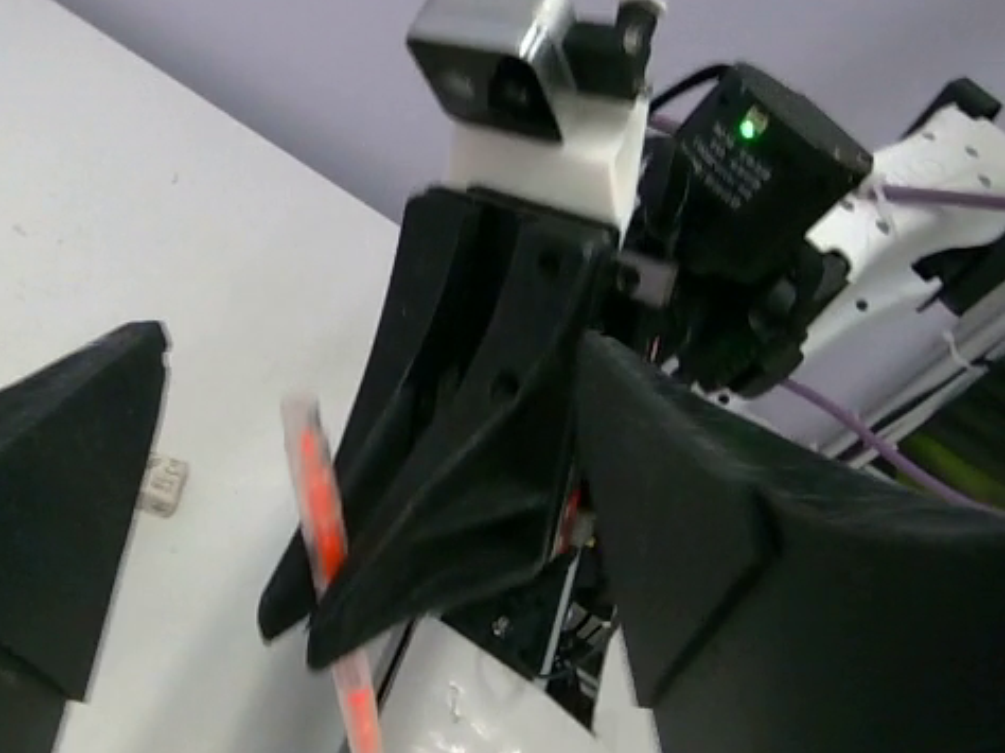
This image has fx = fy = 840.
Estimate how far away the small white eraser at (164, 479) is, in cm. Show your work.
Physical size ≈ 3.3 cm
Edge pixels: (154, 514), (171, 460)
Apparent size = √((171 - 154)² + (514 - 460)²) = 57 px
Depth = focal length · physical size / apparent size = 840 · 3.3 / 57 = 48.6 cm
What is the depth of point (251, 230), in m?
0.71
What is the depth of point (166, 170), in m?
0.72
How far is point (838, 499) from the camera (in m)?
0.07
